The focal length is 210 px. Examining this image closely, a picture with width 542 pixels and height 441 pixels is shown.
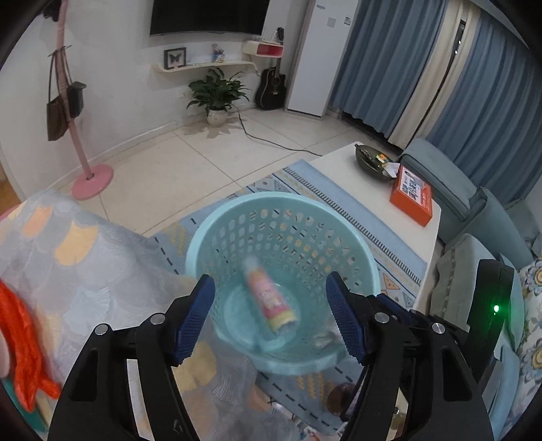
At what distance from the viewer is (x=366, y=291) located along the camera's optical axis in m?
0.267

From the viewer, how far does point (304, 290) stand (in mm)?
428

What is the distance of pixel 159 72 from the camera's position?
1073 mm

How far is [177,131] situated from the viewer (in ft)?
5.032

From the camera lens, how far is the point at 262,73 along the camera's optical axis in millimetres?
1784

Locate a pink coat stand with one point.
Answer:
(90, 176)

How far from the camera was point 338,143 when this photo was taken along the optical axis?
192.1 centimetres

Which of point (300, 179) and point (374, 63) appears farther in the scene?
point (374, 63)

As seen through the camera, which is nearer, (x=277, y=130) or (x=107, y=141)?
(x=107, y=141)

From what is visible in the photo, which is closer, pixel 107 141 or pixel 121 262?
pixel 121 262

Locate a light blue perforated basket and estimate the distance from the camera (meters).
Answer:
[210,237], 0.278 meters

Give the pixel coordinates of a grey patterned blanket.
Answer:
(68, 271)

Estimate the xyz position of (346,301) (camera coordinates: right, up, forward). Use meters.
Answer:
(0.034, -0.035, 0.087)

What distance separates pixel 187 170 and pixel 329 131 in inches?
62.32

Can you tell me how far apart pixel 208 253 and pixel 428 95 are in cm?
245.4

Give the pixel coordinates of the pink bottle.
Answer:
[269, 300]

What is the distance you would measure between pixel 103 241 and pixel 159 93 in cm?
165.1

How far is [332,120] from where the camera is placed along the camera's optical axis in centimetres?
230.2

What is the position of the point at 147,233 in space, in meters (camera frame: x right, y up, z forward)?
(-0.635, -0.044, 0.940)

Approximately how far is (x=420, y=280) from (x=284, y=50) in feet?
7.860

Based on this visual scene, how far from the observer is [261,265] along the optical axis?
422 mm
